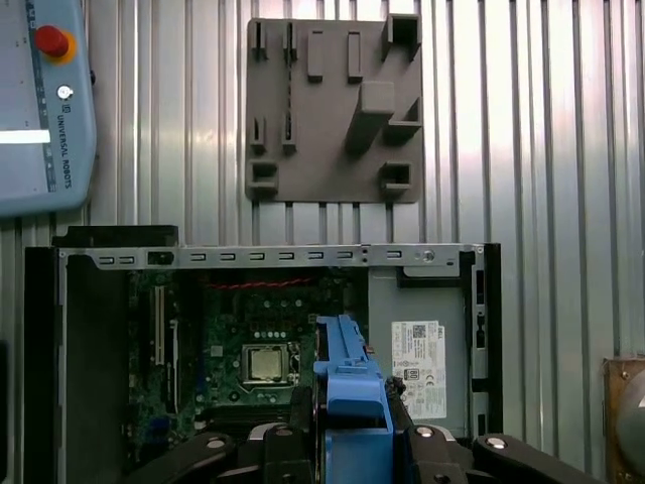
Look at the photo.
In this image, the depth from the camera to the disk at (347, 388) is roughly 12.7 cm.
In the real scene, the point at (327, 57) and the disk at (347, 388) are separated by 43.1 cm, point to point.
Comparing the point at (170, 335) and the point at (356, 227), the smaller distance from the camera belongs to the point at (170, 335).
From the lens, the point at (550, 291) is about 48.0 cm away.
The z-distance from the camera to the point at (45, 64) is 42.7 cm.
